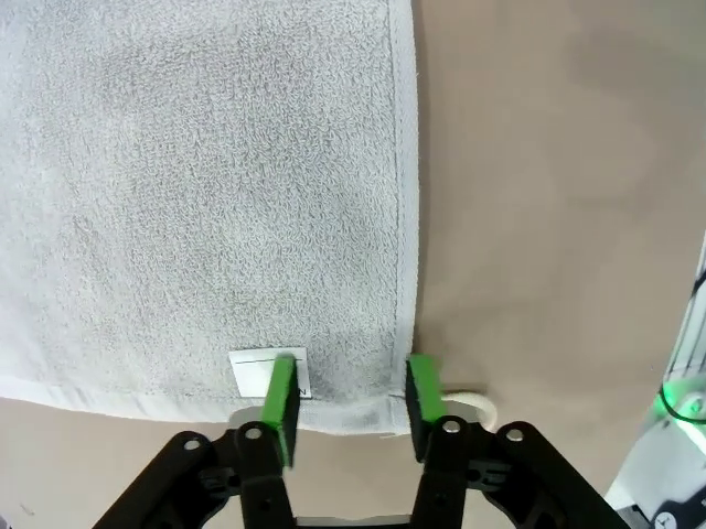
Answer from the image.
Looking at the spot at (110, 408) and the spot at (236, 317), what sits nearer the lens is the spot at (236, 317).
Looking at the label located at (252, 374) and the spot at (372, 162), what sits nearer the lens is the spot at (372, 162).
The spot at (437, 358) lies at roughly 15 cm from the camera.
